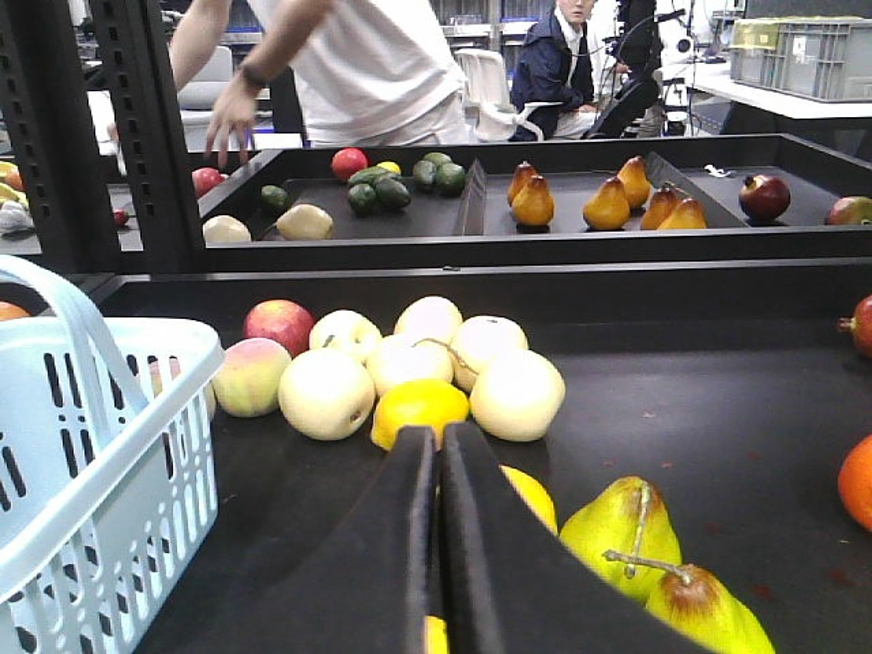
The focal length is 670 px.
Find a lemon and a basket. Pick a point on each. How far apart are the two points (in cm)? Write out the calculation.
Lemon: at (431, 402), depth ≈ 57.6 cm
Basket: at (111, 497), depth ≈ 36.7 cm
Offset in the image plane ≈ 17.3 cm
Depth offset = 57.6 - 36.7 = 20.9 cm
Straight-line distance = √(offset in the image plane² + depth offset²) = √(17.3² + 20.9²) = 27.1 cm
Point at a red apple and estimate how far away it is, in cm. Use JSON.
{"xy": [282, 320], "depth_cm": 72.7}
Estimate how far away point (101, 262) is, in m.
0.904
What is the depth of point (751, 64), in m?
2.454
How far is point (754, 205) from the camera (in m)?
1.151
